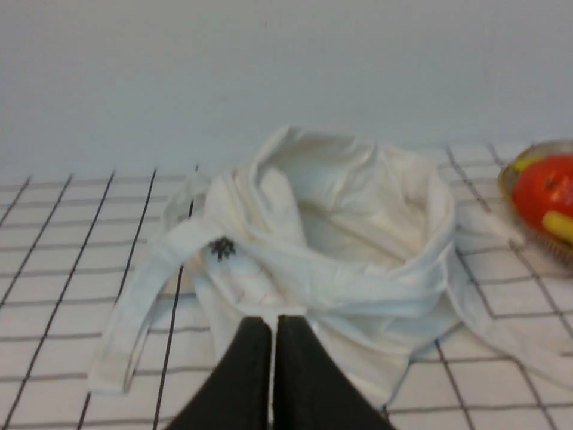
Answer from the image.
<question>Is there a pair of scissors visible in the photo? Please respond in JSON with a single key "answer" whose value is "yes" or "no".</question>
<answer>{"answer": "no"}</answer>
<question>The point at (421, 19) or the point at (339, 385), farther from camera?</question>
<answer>It's the point at (421, 19).</answer>
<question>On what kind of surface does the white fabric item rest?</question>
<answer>On a white tiled surface</answer>
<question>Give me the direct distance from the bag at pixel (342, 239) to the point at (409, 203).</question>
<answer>Estimated: 2.7 inches.</answer>
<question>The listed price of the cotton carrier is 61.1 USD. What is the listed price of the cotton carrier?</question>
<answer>61.1 USD</answer>
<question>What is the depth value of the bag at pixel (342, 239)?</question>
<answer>About 19.7 inches.</answer>
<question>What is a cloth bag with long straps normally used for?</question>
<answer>It is normally used for carrying groceries or other personal belongings.</answer>
